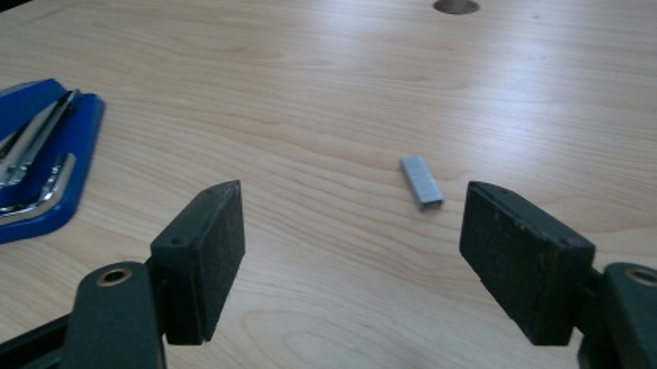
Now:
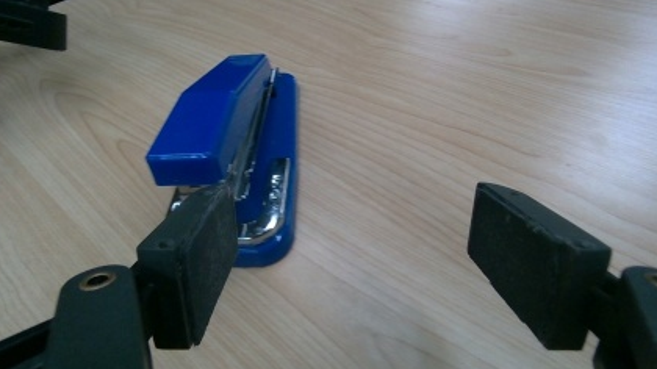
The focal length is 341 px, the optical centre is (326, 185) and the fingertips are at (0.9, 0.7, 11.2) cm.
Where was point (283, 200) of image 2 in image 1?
[61, 182]
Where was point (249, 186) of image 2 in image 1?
[22, 175]
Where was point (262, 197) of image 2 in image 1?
[41, 183]
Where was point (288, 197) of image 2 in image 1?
[70, 181]
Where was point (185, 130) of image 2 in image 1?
out of view
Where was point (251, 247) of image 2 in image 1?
[31, 218]
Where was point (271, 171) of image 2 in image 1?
[54, 164]
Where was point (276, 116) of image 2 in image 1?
[71, 126]
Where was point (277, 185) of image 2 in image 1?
[57, 172]
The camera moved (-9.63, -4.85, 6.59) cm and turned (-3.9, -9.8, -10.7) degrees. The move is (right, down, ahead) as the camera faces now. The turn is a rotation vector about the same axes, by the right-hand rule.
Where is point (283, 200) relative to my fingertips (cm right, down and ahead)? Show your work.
Match in image 1: (61, 182)
Lens distortion: small
With the camera's turn undone = (61, 182) rotated by (3.9, 9.8, 10.7) degrees = (149, 121)
Parallax in x = 149 - 283 = -134 px
Pixels from centre = 149 - 326 = -177 px
Depth = (focal length * move right - pixels from centre * move ahead) / parallax = (341 * (-9.63) - (-177) * 6.59) / (-134) = (-3283.83 - (-1166.43)) / (-134) = -2117.4 / (-134) = 15.8 cm
Right of the camera = (x - centre x) * depth / focal length = (283 - 326) * 15.8 / 341 = -2.0 cm
Down from the camera = (y - centre y) * depth / focal length = (200 - 185) * 15.8 / 341 = 0.7 cm
Offset = (right, down, depth) - fingertips = (-2.0, 0.7, 15.8) - (0.9, 0.7, 11.2) = (-2.9, 0.0, 4.6) cm
Is that point where the fingertips would close? no
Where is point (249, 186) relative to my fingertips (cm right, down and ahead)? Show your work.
Match in image 1: (22, 175)
Lens distortion: small
With the camera's turn undone = (22, 175) rotated by (3.9, 9.8, 10.7) degrees = (119, 109)
Parallax in x = 119 - 249 = -130 px
Pixels from centre = 119 - 326 = -207 px
Depth = (focal length * move right - pixels from centre * move ahead) / parallax = (341 * (-9.63) - (-207) * 6.59) / (-130) = (-3283.83 - (-1364.13)) / (-130) = -1919.7 / (-130) = 14.8 cm
Right of the camera = (x - centre x) * depth / focal length = (249 - 326) * 14.8 / 341 = -3.3 cm
Down from the camera = (y - centre y) * depth / focal length = (186 - 185) * 14.8 / 341 = 0.0 cm
Offset = (right, down, depth) - fingertips = (-3.3, 0.0, 14.8) - (0.9, 0.7, 11.2) = (-4.2, -0.7, 3.6) cm
Is that point where the fingertips would close? no
